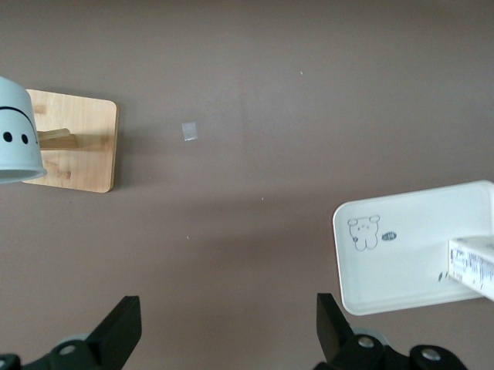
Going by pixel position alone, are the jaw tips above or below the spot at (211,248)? In the photo, the jaw tips are below the spot at (211,248).
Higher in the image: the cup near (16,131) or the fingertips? The cup near (16,131) is higher in the image.
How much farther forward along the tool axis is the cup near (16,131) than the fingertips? 0.110 metres in the pointing direction.
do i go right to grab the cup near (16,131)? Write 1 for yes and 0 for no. 0
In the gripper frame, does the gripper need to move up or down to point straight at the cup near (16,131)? Move the gripper up.
